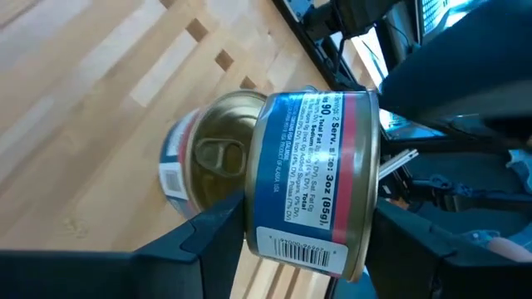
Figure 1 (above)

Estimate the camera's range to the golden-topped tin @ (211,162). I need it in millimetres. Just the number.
140
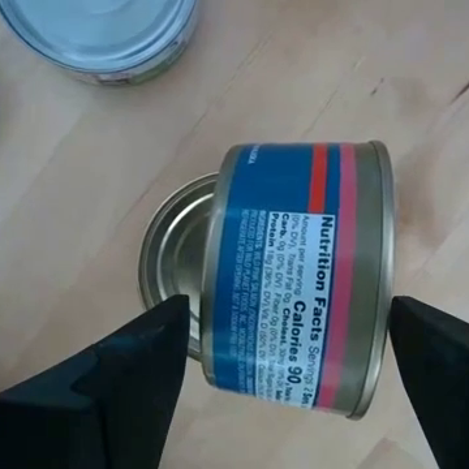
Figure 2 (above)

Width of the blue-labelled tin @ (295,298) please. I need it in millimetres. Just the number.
43
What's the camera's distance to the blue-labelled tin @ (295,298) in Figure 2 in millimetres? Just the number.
97
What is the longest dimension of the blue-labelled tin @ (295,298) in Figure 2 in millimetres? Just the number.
70
